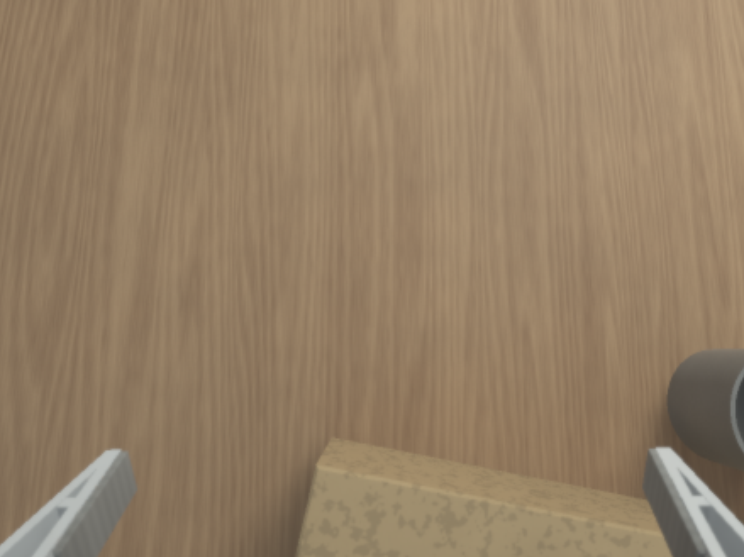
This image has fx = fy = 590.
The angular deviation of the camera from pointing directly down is 7°.
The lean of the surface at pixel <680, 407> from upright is 0°.
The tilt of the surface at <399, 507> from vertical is 90°.
